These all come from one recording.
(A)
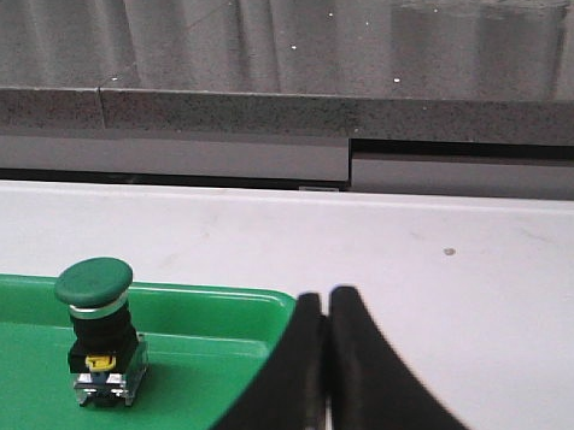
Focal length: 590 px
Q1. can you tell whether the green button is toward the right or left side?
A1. Left.

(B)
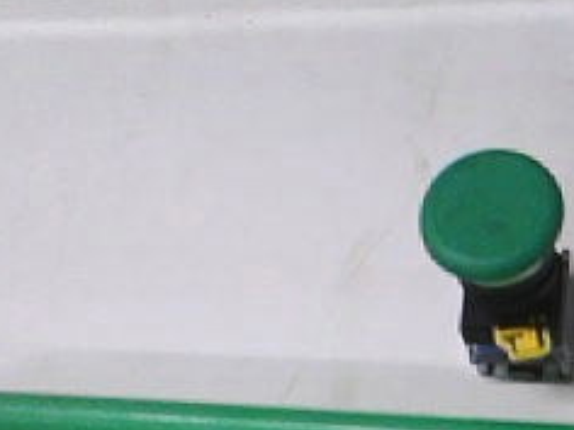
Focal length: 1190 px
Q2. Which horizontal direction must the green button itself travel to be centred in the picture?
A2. Left.

